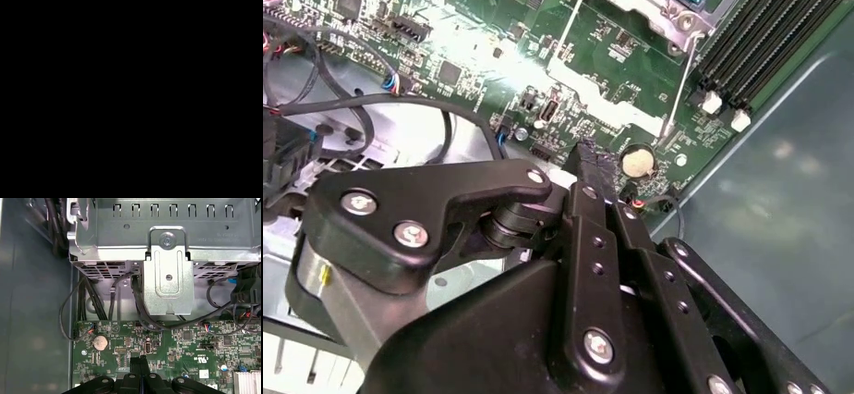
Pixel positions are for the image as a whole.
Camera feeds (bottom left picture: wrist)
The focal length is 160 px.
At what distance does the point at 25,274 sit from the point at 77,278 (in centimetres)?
11.1

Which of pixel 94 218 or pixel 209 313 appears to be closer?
pixel 94 218

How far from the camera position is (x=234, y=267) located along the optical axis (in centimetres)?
17.4

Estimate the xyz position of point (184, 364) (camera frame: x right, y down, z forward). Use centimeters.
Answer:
(7.7, 9.3, 22.7)

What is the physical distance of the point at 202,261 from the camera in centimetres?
16.1

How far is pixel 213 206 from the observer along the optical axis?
6.34 inches

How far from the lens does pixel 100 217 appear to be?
161mm

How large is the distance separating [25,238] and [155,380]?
0.478 feet

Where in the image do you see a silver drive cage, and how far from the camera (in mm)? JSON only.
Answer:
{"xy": [167, 275], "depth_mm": 157}

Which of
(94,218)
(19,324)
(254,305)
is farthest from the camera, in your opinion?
(254,305)

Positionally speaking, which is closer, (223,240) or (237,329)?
(223,240)

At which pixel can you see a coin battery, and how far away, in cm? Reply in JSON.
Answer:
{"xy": [100, 342], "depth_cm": 22.3}

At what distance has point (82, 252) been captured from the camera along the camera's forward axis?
111mm

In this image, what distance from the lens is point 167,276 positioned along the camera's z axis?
0.517 ft

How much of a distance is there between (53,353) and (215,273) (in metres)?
0.22

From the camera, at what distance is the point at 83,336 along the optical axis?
0.701 ft

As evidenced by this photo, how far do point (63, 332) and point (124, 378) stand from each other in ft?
0.39

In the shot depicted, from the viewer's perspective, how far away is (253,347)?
0.23 metres

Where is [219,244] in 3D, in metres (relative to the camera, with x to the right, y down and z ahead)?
(0.089, -0.053, 0.159)
